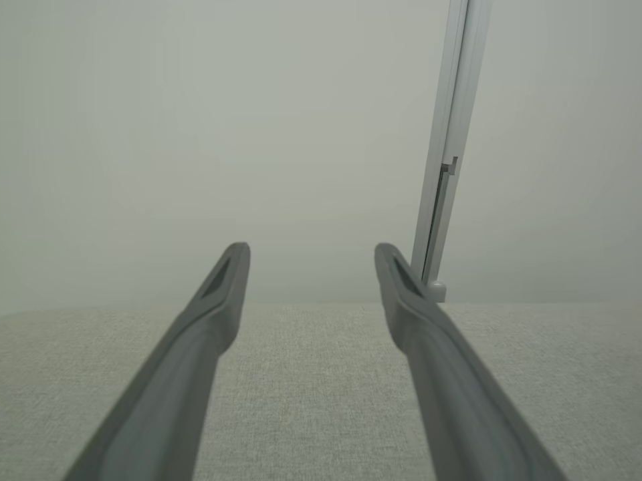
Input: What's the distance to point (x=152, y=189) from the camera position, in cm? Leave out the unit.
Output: 59.5
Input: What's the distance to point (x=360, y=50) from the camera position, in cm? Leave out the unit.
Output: 52.7
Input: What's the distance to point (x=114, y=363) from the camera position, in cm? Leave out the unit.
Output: 28.5
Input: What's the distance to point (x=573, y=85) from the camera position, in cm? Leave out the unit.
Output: 56.2
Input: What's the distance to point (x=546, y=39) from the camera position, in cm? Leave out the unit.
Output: 53.1
